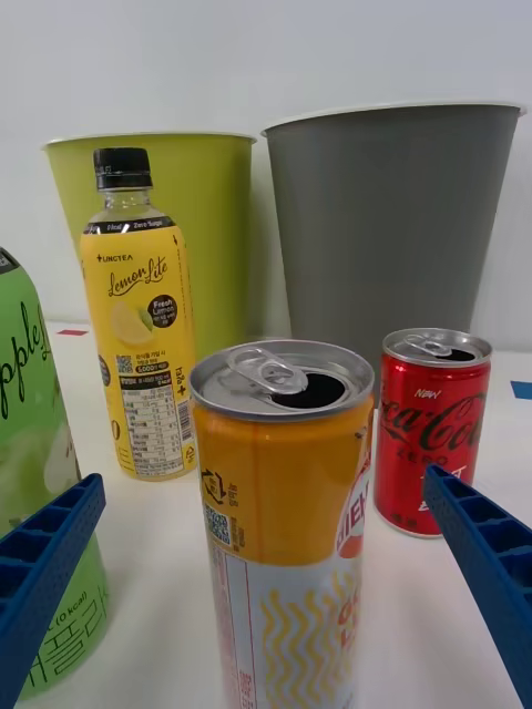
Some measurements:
Prompt: farther from camera: the spot at pixel (233, 409) than the spot at pixel (166, 32)?
Response: No.

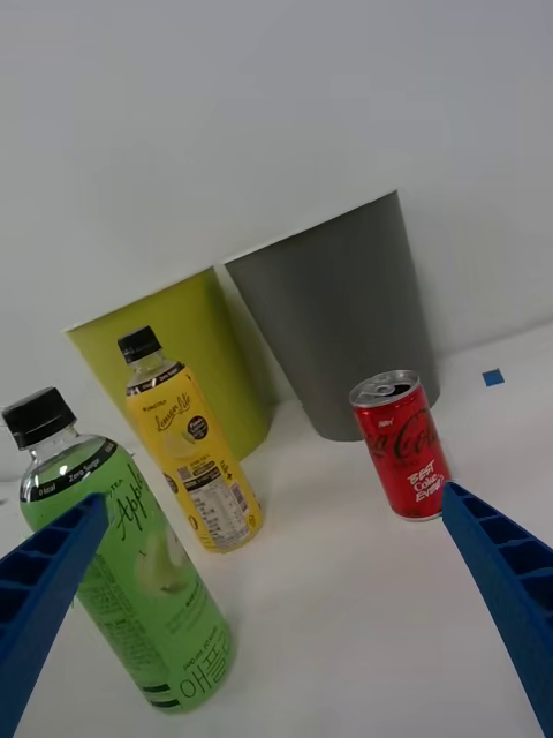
Prompt: farther from camera: the spot at pixel (126, 585) than the spot at pixel (302, 78)?
Response: No.

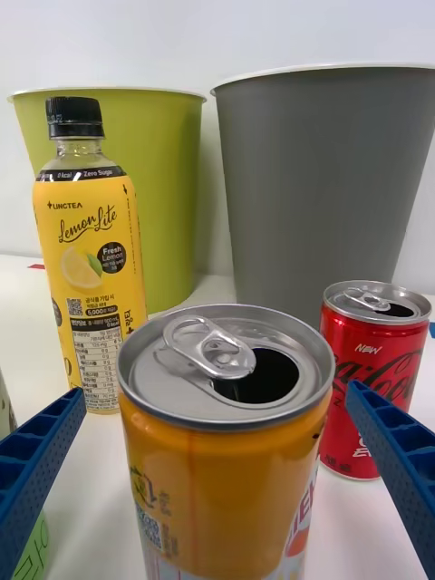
Prompt: farther from camera: the spot at pixel (346, 85) than the spot at pixel (336, 553)?
Response: Yes.

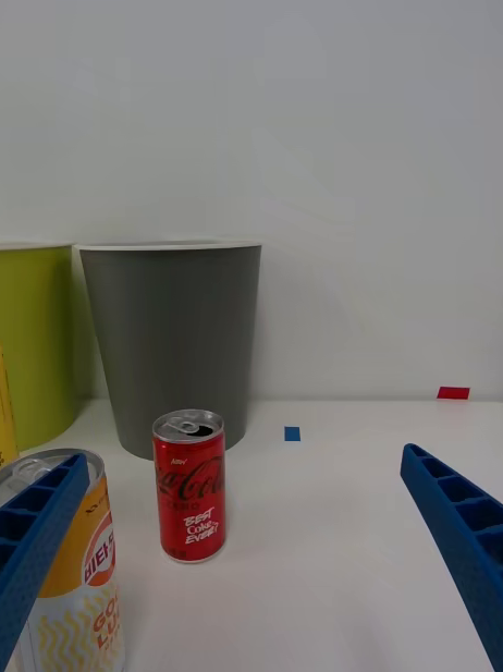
Prompt: farther from camera: the spot at pixel (218, 71) than the spot at pixel (261, 646)?
Response: Yes.

